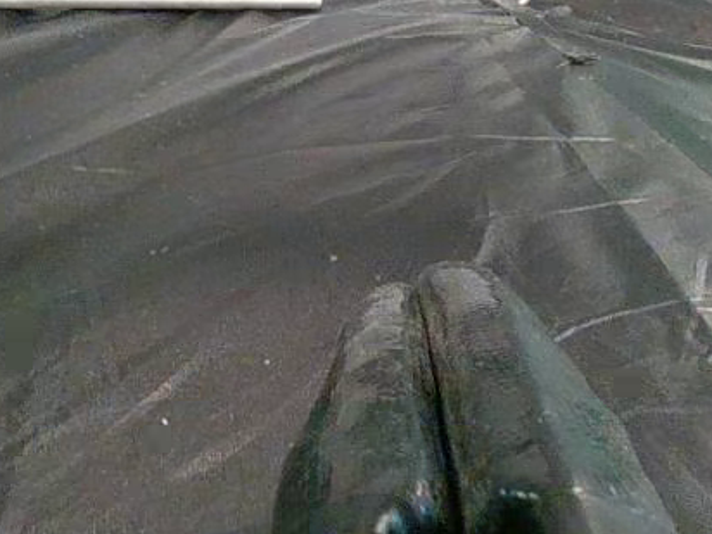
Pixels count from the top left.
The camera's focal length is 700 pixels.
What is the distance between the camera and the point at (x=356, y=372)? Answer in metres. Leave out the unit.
0.074
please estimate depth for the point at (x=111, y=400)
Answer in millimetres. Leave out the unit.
157
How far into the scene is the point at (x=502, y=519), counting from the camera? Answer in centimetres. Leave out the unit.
5.9
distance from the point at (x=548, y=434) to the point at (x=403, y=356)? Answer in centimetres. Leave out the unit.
1.8
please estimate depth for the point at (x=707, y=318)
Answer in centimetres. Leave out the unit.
15.3
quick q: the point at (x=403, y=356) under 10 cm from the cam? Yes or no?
Yes.
